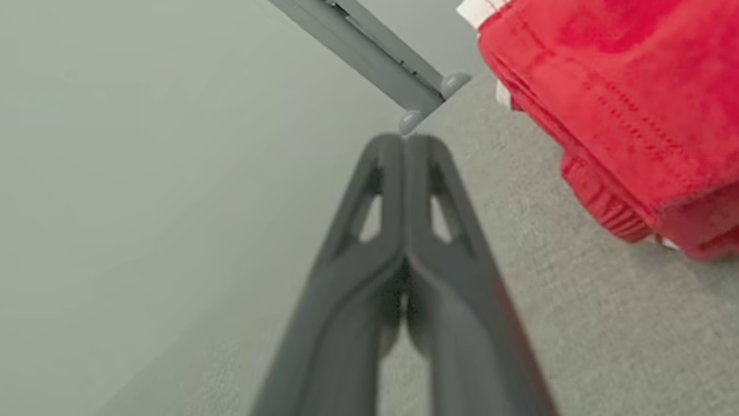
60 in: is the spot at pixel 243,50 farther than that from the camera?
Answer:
no
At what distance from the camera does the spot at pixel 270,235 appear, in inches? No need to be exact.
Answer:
37 in
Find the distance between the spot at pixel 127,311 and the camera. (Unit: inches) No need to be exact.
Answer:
42 in
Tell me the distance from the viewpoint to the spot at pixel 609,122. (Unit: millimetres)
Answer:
185 mm
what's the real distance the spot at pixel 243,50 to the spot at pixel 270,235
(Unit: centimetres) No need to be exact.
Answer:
28 cm
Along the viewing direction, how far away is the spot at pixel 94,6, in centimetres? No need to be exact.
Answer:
73 cm
